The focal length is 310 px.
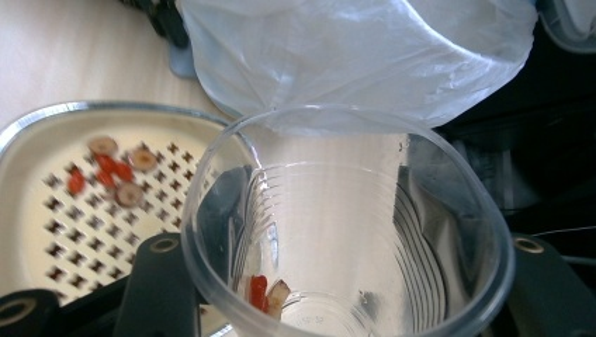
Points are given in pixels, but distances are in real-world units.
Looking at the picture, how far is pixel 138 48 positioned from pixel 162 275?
0.300m

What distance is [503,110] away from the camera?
1424mm

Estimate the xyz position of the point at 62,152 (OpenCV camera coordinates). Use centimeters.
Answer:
(-13.2, -0.9, 17.0)

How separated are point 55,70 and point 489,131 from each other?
1.807 meters

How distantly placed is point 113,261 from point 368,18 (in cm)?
19.7

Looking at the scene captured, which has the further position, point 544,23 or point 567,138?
point 567,138

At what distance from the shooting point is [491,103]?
4.844 feet

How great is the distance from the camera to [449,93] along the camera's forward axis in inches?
8.15

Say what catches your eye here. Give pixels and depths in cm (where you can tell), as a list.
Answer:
- cup [352, 232]
- strainer [42, 232]: 16.3 cm

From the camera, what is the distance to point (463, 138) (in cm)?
173.5

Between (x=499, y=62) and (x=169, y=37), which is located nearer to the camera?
(x=499, y=62)

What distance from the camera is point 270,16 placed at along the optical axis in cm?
18.6

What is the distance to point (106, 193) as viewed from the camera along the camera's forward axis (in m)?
0.182

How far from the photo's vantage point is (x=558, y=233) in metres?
1.563

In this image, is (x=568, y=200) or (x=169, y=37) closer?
(x=169, y=37)

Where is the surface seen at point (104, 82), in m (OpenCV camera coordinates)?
(-0.175, -0.078, 0.276)

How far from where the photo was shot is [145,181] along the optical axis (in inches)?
7.69

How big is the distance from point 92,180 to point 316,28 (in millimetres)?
157
